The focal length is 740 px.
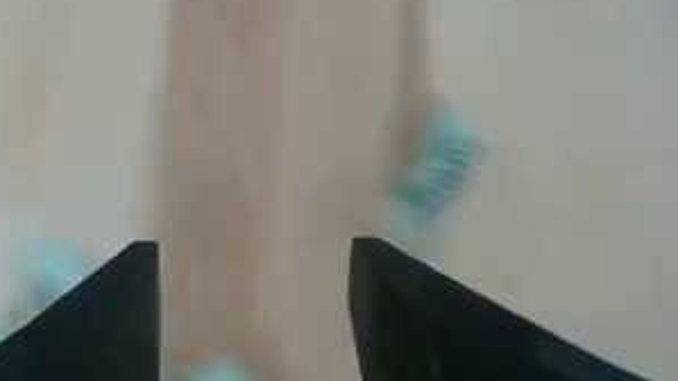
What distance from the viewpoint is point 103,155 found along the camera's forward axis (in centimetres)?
27.3

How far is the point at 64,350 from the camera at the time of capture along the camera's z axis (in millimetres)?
67

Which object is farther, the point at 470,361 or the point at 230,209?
the point at 230,209

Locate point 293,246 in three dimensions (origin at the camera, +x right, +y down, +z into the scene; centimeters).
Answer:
(-1.8, 2.0, 27.6)

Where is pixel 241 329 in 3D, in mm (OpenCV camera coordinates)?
(-36, 51, 269)

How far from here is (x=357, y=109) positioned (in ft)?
0.94

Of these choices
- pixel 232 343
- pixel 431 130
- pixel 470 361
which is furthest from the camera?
pixel 431 130

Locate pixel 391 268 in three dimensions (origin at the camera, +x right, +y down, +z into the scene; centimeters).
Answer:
(0.6, 1.0, 9.7)

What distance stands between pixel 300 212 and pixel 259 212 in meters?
0.01

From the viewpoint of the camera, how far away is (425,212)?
284 millimetres

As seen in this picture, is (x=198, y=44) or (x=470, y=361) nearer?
(x=470, y=361)

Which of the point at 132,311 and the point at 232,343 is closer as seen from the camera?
the point at 132,311

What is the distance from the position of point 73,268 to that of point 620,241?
20.0 cm

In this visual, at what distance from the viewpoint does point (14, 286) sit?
261mm

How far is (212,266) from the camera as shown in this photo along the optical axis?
27.1 centimetres

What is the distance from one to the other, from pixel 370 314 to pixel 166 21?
0.22 metres

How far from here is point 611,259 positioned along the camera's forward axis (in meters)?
0.29

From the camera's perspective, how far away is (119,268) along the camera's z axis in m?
0.09

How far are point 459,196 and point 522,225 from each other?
25 millimetres

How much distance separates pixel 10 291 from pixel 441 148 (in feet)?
0.56

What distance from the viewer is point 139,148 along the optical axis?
0.28m

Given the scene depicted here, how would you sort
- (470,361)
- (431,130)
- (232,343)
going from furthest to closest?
(431,130) > (232,343) > (470,361)

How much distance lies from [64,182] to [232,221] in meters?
0.07
